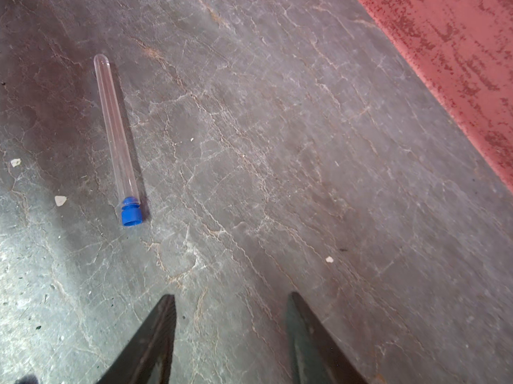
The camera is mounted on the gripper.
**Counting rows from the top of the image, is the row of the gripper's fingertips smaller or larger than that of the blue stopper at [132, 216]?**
larger

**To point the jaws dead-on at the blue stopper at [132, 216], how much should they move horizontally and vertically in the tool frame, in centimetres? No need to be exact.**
left: 8, down: 2

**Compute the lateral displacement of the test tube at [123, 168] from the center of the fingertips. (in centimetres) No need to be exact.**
left: 10

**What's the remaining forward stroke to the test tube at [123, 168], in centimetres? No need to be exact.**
13

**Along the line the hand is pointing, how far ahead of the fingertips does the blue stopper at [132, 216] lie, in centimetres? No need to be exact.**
9

